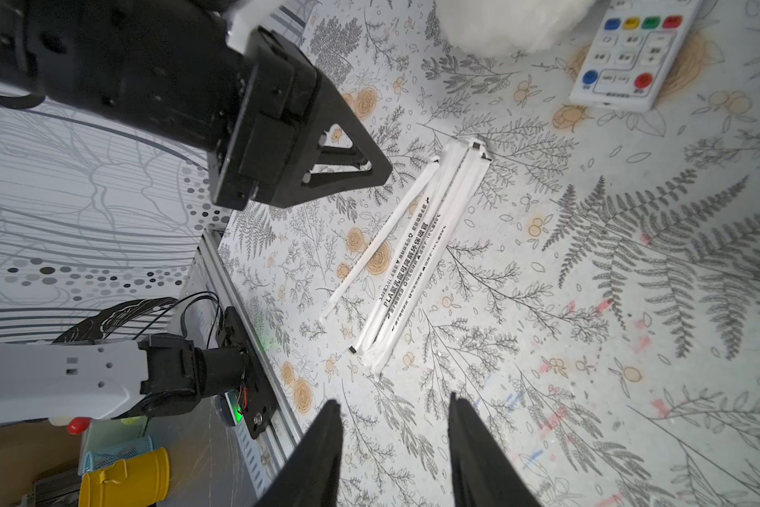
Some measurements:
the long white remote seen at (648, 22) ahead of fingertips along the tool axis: 6 in
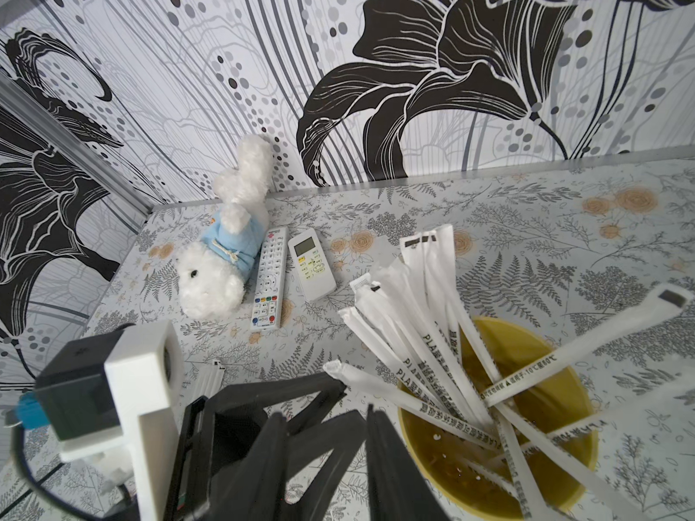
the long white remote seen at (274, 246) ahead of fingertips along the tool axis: 16 in
